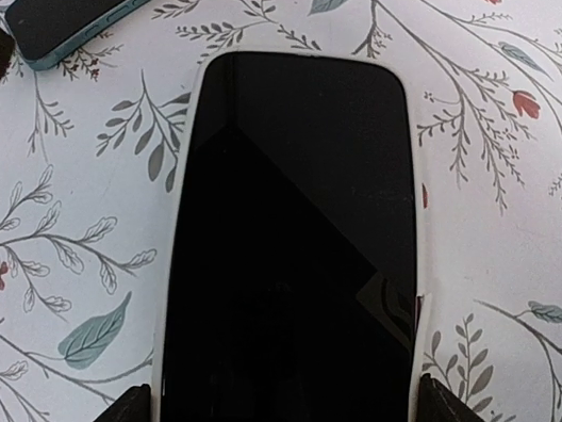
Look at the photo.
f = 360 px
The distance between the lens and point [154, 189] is 0.119m.
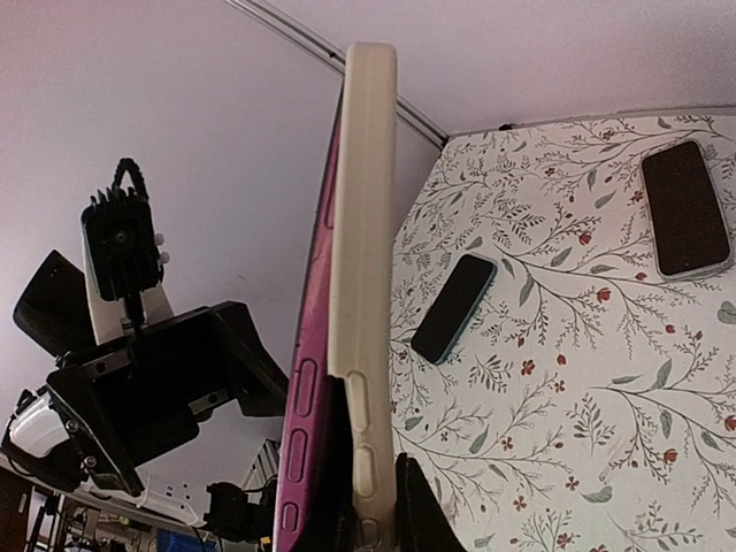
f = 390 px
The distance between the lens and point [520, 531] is 0.279m.
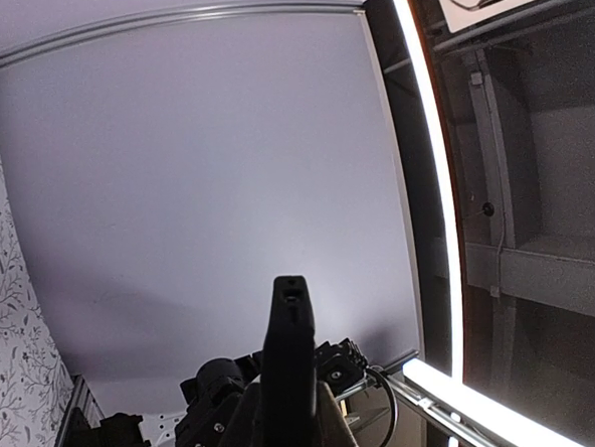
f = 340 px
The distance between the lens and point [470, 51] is 2.016m.
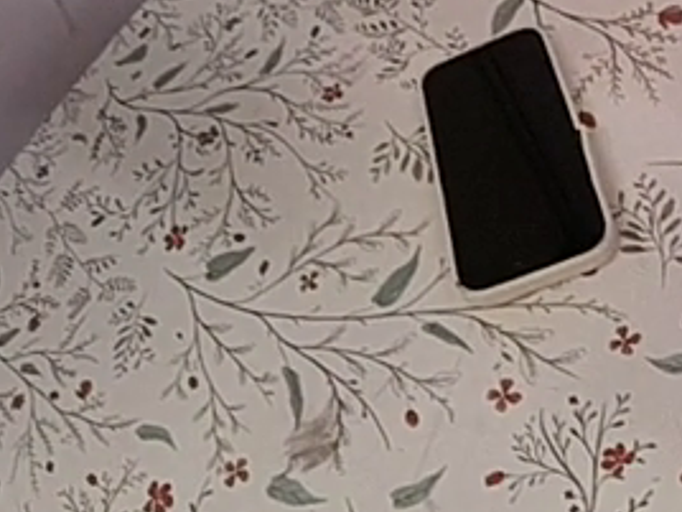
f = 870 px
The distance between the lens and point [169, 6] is 0.662m.
